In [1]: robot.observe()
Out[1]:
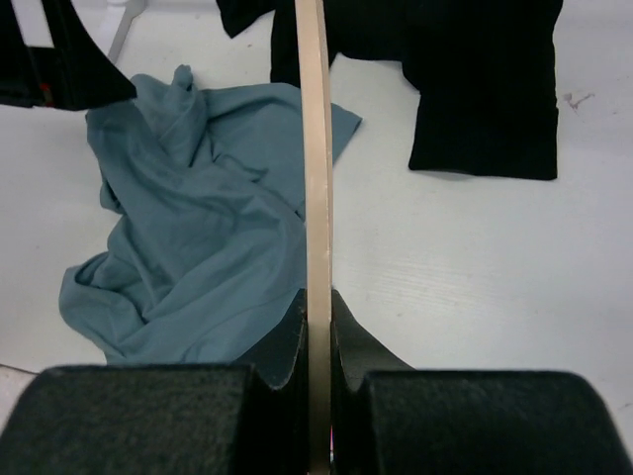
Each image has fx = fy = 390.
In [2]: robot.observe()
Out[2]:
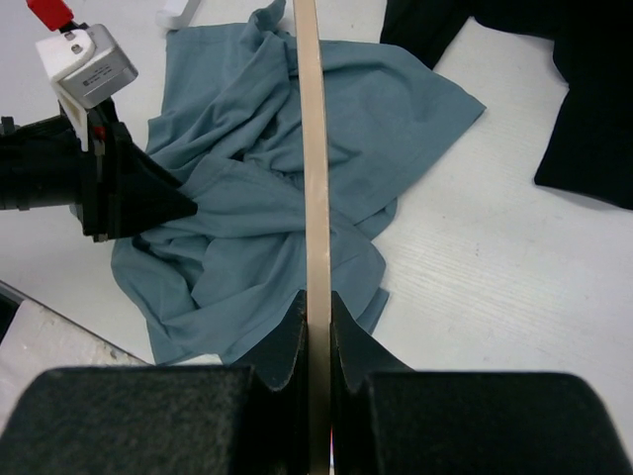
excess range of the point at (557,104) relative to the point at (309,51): 27.2 centimetres
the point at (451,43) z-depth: 42.7 centimetres
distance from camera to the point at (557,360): 34.3 centimetres
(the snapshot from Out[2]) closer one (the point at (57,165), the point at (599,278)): The point at (57,165)
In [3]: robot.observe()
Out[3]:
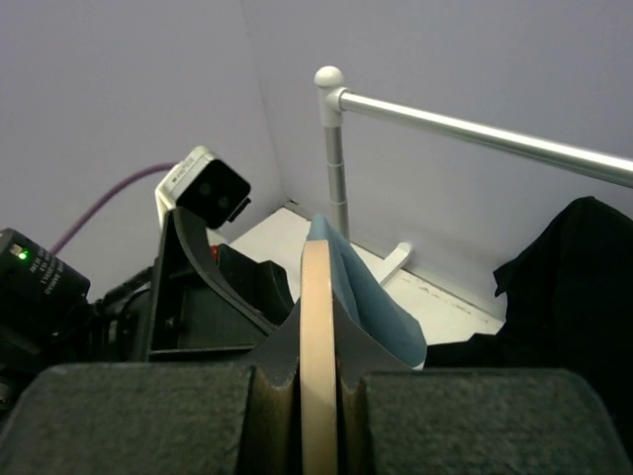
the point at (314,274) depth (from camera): 10.4 centimetres
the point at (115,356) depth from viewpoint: 23.4 centimetres
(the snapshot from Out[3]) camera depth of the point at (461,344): 60.5 centimetres
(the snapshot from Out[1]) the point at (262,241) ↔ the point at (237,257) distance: 3.3 centimetres
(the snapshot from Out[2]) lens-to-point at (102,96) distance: 24.6 centimetres
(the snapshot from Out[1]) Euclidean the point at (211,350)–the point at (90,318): 15.2 centimetres
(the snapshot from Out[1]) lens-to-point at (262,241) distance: 44.9 centimetres
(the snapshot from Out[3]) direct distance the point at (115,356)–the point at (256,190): 74.5 centimetres
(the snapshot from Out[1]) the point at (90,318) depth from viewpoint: 45.0 centimetres
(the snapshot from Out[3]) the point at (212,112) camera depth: 78.1 centimetres
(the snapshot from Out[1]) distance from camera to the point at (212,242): 45.6 centimetres
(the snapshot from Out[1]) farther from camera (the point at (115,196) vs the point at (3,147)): The point at (3,147)
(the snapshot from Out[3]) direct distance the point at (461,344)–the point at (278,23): 63.3 centimetres
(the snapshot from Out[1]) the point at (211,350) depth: 43.2 centimetres
